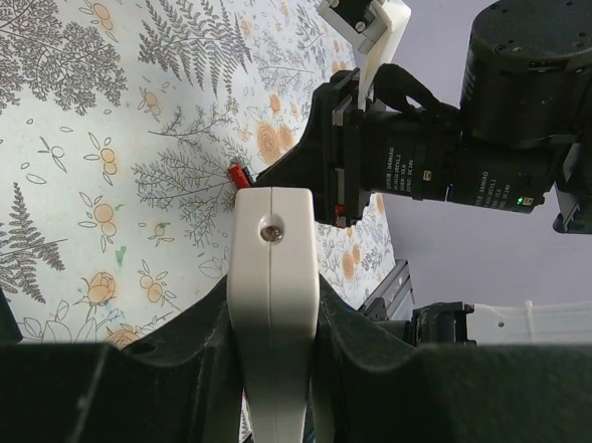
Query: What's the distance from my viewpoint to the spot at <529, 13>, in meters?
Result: 0.185
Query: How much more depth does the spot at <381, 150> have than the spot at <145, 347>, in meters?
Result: 0.182
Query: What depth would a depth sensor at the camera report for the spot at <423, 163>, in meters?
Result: 0.247
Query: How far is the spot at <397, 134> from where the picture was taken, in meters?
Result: 0.251
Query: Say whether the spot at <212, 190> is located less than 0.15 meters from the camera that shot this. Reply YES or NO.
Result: NO
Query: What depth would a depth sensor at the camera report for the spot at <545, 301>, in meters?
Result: 0.708
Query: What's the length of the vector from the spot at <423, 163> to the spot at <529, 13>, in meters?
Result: 0.090
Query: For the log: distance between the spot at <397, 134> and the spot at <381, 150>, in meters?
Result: 0.014
